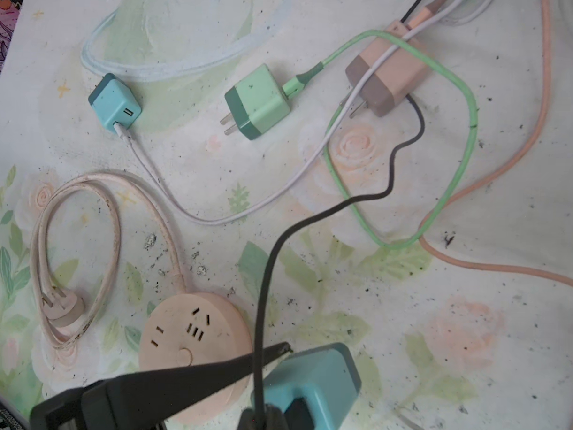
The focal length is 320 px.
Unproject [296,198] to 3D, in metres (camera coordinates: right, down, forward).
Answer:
(0.007, -0.011, 0.276)

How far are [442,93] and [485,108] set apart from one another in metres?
0.031

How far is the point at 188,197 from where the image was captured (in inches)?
12.27

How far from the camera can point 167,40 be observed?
14.01 inches

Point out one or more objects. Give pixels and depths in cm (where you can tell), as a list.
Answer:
- adapter (322, 380): 14.2 cm
- brown-pink charger (385, 76): 24.5 cm
- black cable (265, 287)
- pink round socket (194, 351): 25.0 cm
- green charger (259, 102): 27.3 cm

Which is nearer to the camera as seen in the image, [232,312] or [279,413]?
[279,413]

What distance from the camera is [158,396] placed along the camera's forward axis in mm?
117

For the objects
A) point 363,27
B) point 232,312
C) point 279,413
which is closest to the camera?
point 279,413

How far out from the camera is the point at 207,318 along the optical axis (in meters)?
0.252

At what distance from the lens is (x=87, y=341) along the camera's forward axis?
0.323 metres

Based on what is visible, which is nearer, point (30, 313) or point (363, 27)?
point (363, 27)

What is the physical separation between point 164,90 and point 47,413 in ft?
1.019

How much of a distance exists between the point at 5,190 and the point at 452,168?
0.532 m

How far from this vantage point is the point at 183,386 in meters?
0.122

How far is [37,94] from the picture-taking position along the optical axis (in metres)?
0.417

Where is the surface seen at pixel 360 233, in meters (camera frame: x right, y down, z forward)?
(0.057, 0.015, 0.255)

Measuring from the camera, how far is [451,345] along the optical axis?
0.729 feet

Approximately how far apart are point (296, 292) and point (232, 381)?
134 mm
